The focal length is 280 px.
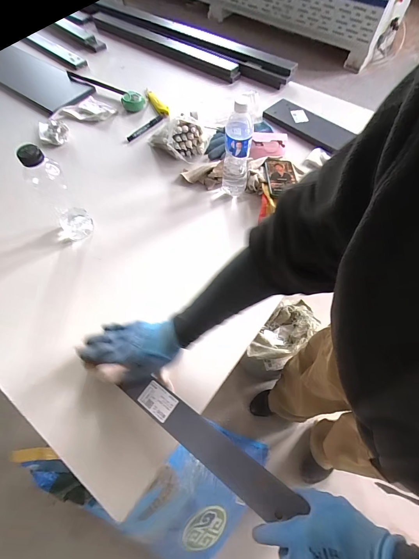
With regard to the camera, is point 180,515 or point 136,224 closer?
point 136,224

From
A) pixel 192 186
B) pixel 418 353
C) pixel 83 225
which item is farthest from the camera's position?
pixel 192 186

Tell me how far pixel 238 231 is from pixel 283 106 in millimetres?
531

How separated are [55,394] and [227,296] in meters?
0.370

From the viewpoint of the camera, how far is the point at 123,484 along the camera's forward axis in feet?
1.444

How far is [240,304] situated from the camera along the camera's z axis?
0.419 meters

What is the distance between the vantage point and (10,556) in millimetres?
1007

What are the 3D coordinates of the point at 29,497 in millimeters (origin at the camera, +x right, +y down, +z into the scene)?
(-718, 871, 1106)

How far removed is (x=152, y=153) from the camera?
85.2cm

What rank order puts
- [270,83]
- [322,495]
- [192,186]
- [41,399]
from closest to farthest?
[322,495], [41,399], [192,186], [270,83]

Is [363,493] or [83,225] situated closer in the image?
[83,225]

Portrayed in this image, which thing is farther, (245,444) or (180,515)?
(245,444)

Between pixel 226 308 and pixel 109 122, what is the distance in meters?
0.830

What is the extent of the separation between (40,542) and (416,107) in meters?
1.581

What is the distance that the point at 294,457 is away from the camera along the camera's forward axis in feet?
3.634

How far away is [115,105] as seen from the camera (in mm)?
960

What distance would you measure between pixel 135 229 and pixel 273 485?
579 mm

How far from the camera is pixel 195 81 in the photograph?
1104 mm

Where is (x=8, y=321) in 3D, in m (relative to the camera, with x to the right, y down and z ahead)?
(-0.477, 0.100, 0.658)

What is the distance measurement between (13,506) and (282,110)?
1.774m

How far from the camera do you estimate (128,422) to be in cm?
49.2

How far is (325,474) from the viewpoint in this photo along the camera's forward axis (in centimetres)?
108.5

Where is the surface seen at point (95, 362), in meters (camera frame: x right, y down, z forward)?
(-0.200, 0.146, 0.487)
